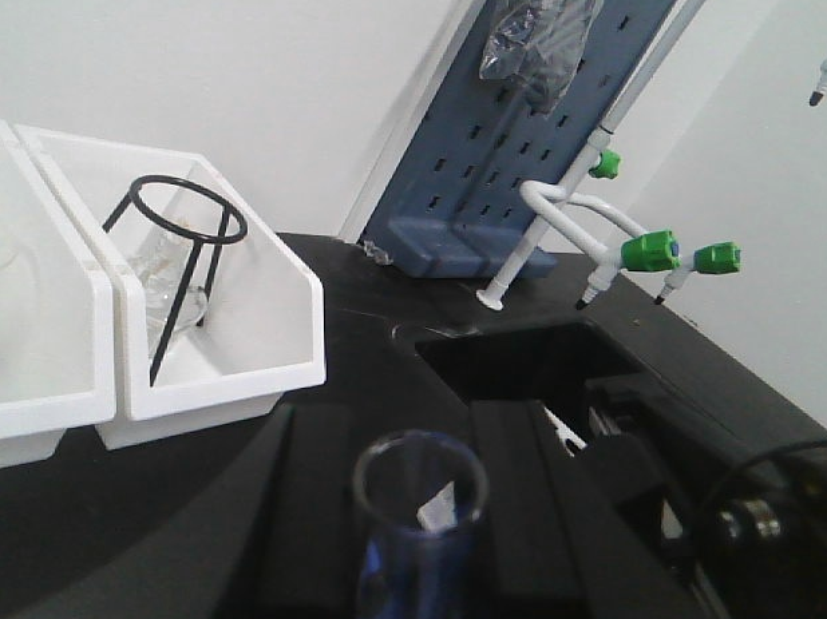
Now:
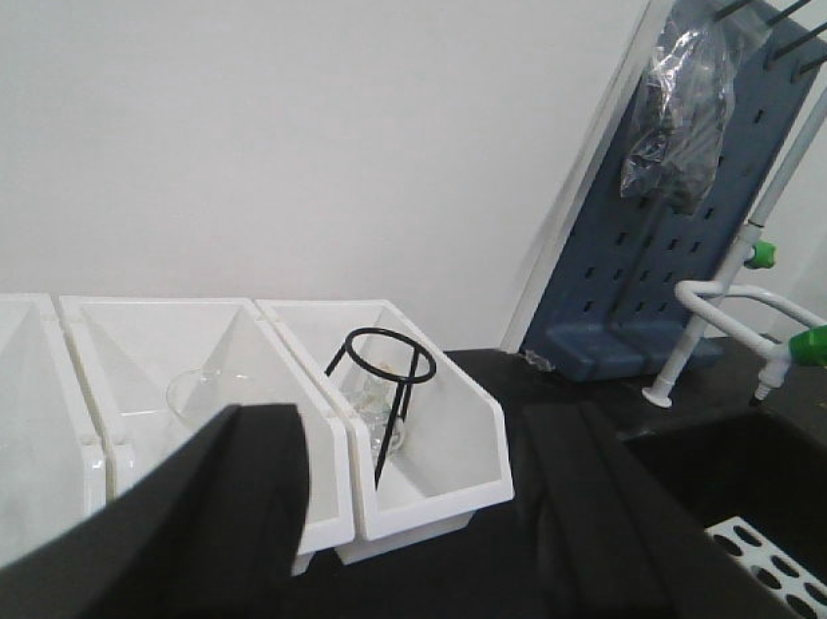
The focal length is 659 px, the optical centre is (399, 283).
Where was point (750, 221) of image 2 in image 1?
[601, 126]
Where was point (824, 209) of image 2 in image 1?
[666, 137]
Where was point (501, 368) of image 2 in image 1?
[335, 256]
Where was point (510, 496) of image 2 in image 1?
[321, 380]
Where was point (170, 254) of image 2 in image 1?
out of view
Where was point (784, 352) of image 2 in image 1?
[616, 256]
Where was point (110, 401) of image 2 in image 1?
out of view
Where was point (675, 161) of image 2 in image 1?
[538, 47]
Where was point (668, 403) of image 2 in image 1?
[499, 306]
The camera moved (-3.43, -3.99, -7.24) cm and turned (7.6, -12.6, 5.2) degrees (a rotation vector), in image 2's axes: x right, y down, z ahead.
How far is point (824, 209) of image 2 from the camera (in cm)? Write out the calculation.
Match in image 1: (666, 137)
Lens distortion: small
Without the rotation = (666, 137) rotated by (-7.6, 12.6, -5.2) degrees = (832, 182)
Disparity in y = 182 − 209 = -27 px
Pixels from centre = 182 − 283 = -101 px
Depth = (focal length × move down − pixels from centre × move ahead) ÷ disparity = (659 × (-3.99) − (-101) × (-7.24)) ÷ (-27) = (-2629.41 − 731.24) ÷ (-27) = -3360.65 ÷ (-27) = 124.5 cm
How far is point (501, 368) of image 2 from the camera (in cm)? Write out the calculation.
Match in image 1: (335, 256)
Lens distortion: small
Without the rotation = (335, 256) rotated by (-7.6, 12.6, -5.2) degrees = (482, 343)
Disparity in y = 343 − 368 = -25 px
Pixels from centre = 343 − 283 = 60 px
Depth = (focal length × move down − pixels from centre × move ahead) ÷ disparity = (659 × (-3.99) − 60 × (-7.24)) ÷ (-25) = (-2629.41 − (-434.4)) ÷ (-25) = -2195.01 ÷ (-25) = 87.8 cm
